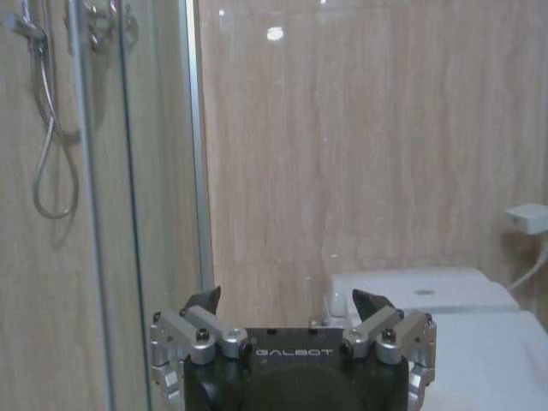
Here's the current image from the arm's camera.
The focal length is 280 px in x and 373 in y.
The surface at (499, 317) has a depth from the camera of 21.7 inches.
In the real scene, the surface at (320, 255) and the surface at (473, 385) are separated by 18.8 inches, point to point.
The surface at (473, 385) appears at a camera distance of 18.1 inches.
Seen from the camera, the surface at (479, 22) lies at a depth of 31.6 inches.
By my estimate, the surface at (320, 255) is 34.7 inches from the camera.
